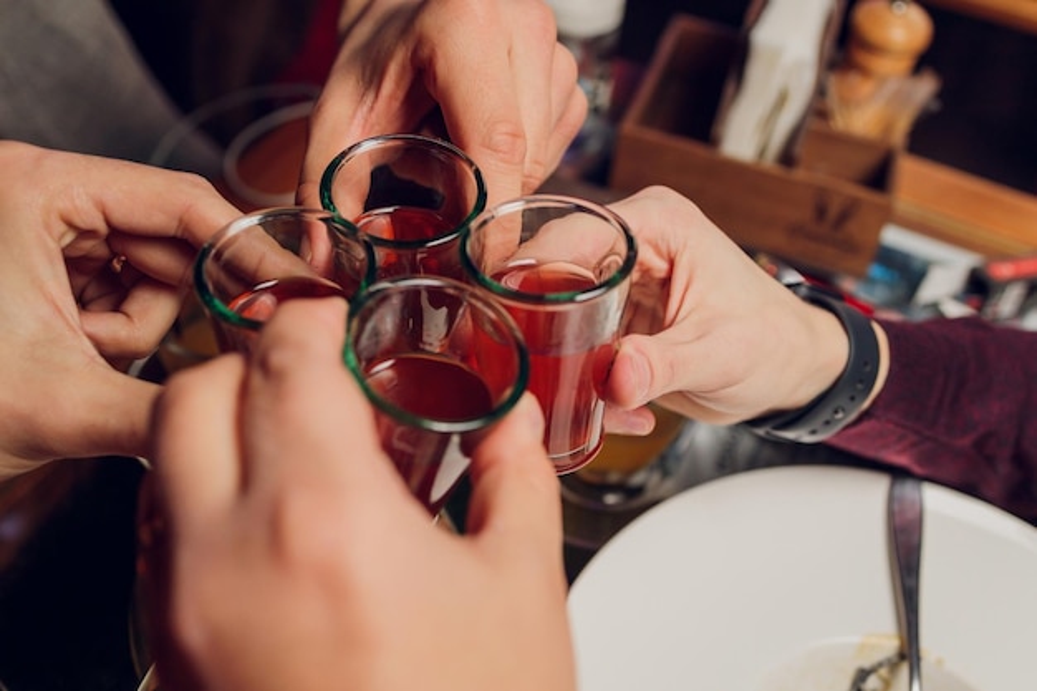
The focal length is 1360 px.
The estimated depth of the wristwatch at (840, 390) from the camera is five hundred twenty-five millimetres.
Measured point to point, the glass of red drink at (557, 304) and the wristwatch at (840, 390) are one hundred seventy-four millimetres apart.
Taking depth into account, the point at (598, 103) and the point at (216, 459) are four hundred thirty-eight millimetres apart.
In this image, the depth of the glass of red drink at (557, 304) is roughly three hundred ninety-seven millimetres.
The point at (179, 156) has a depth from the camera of seven hundred thirty-three millimetres.
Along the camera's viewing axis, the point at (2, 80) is six hundred seventy-eight millimetres out.
